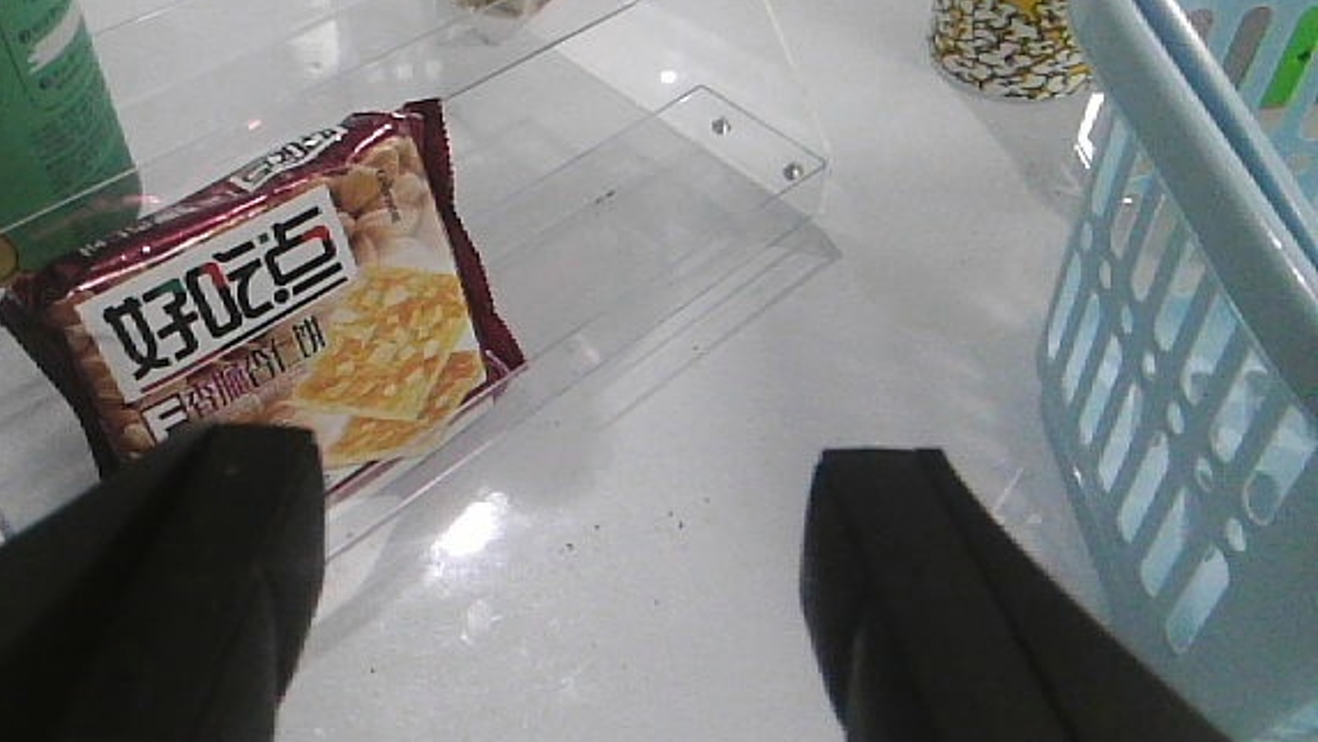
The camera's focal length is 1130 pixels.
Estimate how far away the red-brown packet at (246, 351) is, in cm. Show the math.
Actual size ~ 13.8 cm
Edges: (86, 432), (471, 239)
Apparent size = sqrt((471 - 86)**2 + (432 - 239)**2) = 431 px
Depth = focal length * actual size / apparent size = 1130 * 13.8 / 431 = 36.2 cm
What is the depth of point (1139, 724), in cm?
7.4
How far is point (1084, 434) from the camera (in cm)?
40.1
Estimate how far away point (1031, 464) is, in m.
0.425
